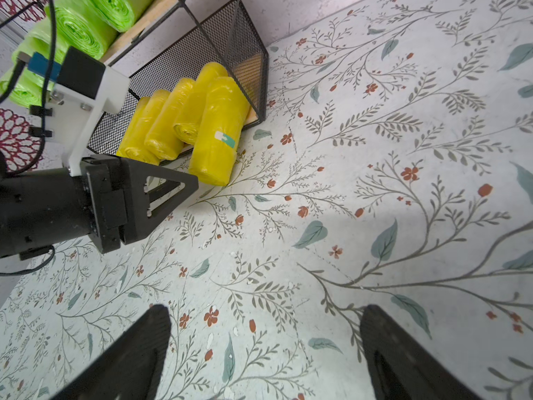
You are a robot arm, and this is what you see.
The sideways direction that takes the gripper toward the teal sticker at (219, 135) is left.
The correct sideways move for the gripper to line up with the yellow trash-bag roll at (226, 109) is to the left.
